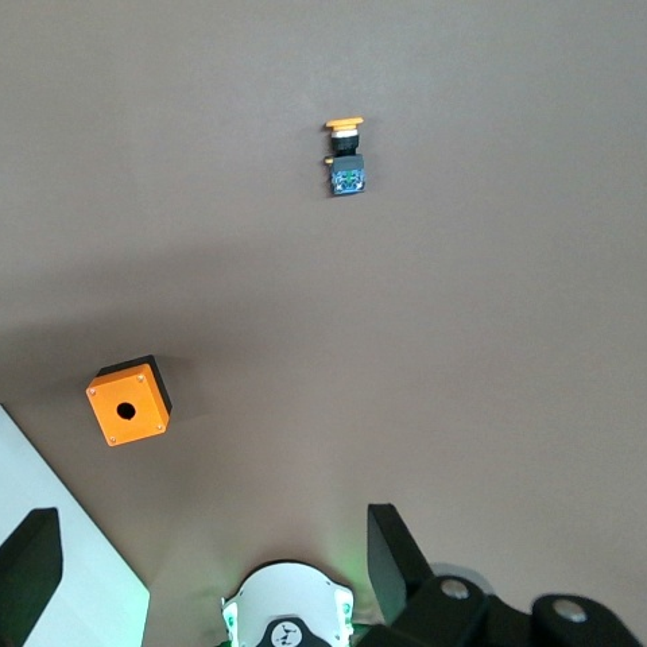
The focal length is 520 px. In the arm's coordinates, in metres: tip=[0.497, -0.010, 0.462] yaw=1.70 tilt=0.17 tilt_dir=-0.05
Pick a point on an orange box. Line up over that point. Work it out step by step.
Orange box: pixel (127, 394)
Going straight down, the gripper lands at: (247, 264)
Gap right in the image ~ -0.136 m
Gap up in the image ~ -0.137 m
Image right, in the arm's axes = (cos(yaw), sin(yaw)) = (cos(1.70), sin(1.70)) = (-0.129, 0.992)
Image up, in the arm's axes = (-sin(yaw), cos(yaw)) = (-0.992, -0.129)
Move = gap right * image right + gap up * image up = -0.136 * (-0.129, 0.992) + (-0.137) * (-0.992, -0.129) = (0.153, -0.117) m
Target = tip + move = (0.497, -0.010) + (0.153, -0.117) = (0.650, -0.127) m
Length of the move = sqrt(0.153**2 + (-0.117)**2) = 0.193 m
Lined up before the move (within 0.02 m)? 0.193 >= 0.02, so no
